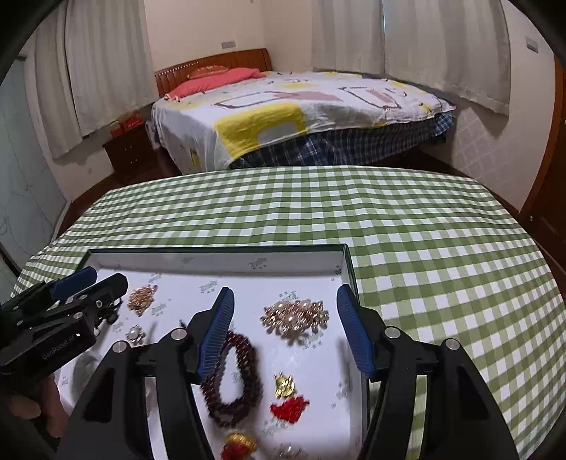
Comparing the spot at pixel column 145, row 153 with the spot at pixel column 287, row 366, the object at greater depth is the spot at pixel column 145, row 153.
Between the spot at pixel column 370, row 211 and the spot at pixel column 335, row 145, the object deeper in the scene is the spot at pixel column 335, row 145.
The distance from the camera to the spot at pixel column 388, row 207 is twenty-seven centimetres.
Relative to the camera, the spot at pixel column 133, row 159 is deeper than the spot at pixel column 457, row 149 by fifty-six centimetres.
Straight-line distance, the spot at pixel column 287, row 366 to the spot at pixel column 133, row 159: two hundred twenty centimetres.
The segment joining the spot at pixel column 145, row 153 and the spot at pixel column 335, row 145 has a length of one hundred ninety-one centimetres.
